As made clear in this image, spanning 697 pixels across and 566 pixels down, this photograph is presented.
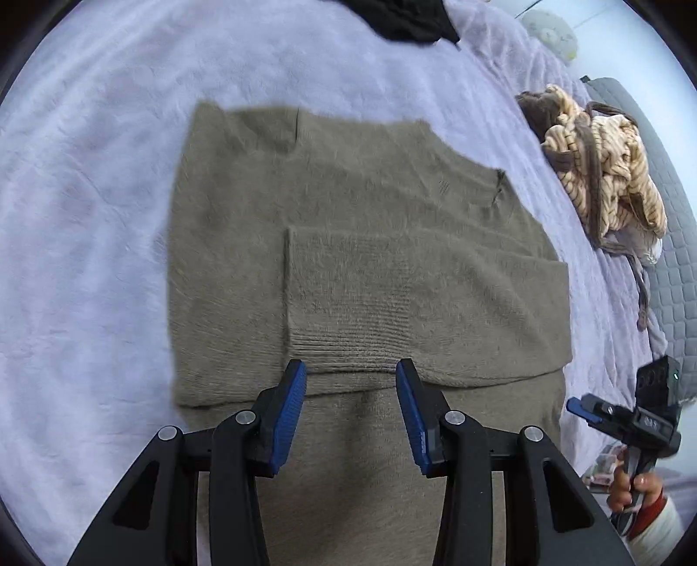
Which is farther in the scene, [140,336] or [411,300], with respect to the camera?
[411,300]

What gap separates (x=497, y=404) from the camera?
21.0cm

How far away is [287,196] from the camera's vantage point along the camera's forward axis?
0.498ft

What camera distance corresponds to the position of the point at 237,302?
12.9 centimetres

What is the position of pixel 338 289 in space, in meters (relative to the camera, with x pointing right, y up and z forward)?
(-0.006, 0.005, 0.156)

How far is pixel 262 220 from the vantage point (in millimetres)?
143

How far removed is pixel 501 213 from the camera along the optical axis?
25.1cm

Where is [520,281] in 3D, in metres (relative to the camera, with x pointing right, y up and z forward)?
(0.184, 0.017, 0.248)

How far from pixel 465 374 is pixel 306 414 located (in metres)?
0.12

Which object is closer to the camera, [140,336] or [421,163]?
[140,336]

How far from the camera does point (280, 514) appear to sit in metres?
0.12

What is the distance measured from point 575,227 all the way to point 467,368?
485 mm

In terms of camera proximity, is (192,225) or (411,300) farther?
(411,300)

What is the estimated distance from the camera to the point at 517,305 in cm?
23.2

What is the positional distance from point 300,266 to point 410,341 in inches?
3.33

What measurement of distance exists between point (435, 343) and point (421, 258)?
0.200 ft

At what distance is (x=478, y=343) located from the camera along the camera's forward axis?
7.97 inches
